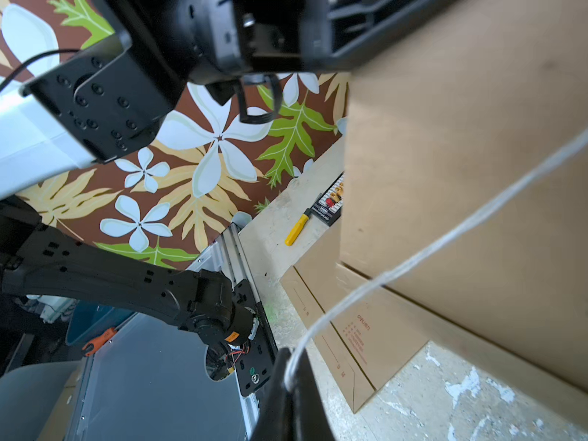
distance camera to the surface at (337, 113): 66.9 cm
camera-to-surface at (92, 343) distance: 70.6 cm
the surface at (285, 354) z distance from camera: 8.9 cm
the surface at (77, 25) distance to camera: 39.0 cm
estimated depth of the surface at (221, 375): 44.2 cm
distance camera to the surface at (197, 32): 13.1 cm
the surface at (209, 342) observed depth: 38.8 cm
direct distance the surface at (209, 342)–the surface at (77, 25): 51.9 cm
